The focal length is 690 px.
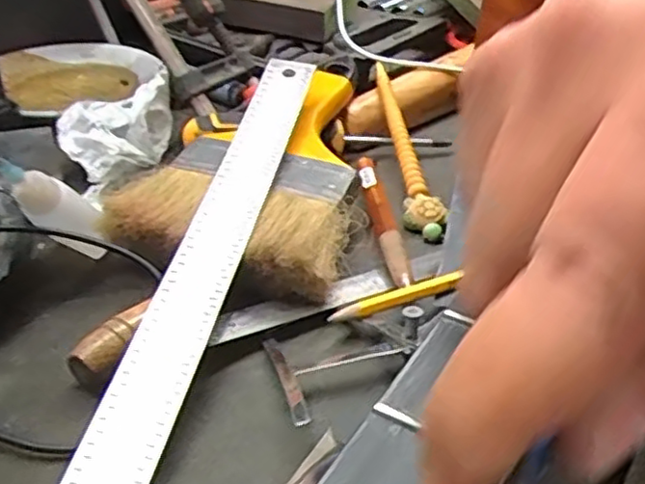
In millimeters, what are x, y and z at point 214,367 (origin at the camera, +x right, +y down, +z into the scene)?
(-46, 53, 292)

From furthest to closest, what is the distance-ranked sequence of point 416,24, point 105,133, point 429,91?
point 416,24 → point 429,91 → point 105,133

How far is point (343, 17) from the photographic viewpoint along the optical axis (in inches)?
21.54

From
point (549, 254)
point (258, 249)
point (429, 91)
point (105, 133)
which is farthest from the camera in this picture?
point (429, 91)

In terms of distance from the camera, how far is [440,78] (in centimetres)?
49.8

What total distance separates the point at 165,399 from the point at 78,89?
0.34m

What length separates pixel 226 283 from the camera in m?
0.30

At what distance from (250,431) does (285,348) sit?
0.162 feet

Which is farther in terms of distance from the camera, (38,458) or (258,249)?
(258,249)

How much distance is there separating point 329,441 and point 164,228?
13.8 centimetres

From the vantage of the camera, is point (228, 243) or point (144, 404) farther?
point (228, 243)

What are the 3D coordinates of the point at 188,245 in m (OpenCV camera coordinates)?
(-0.061, 0.002, 0.314)

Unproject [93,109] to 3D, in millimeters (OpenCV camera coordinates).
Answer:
(-146, -84, 440)

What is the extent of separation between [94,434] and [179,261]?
0.282 ft

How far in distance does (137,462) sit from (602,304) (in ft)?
0.63

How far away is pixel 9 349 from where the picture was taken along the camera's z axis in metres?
0.30

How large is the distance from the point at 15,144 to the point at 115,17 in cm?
20.6

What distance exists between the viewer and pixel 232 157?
1.177 ft

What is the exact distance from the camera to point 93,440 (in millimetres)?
245

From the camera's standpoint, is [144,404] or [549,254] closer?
[549,254]

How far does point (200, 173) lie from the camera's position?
1.192 ft

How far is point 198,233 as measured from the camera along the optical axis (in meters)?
0.32

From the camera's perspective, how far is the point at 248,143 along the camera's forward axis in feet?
1.20
